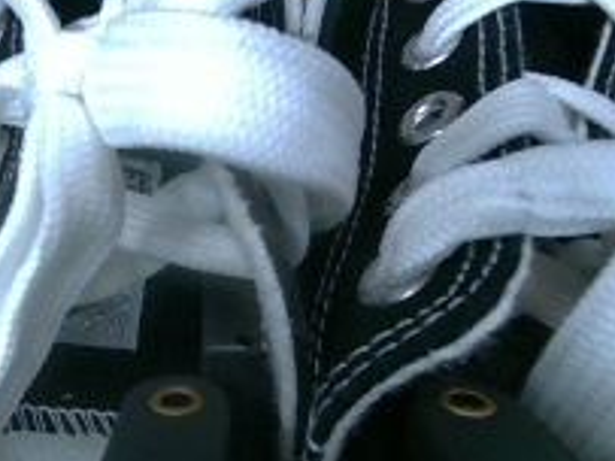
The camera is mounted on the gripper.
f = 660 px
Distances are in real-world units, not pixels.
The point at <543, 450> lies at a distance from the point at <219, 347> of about 3.9 centimetres.
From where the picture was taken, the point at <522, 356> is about 8.9 centimetres away.
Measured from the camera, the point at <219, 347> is 8.5 centimetres away.
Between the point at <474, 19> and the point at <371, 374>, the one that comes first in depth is the point at <371, 374>.
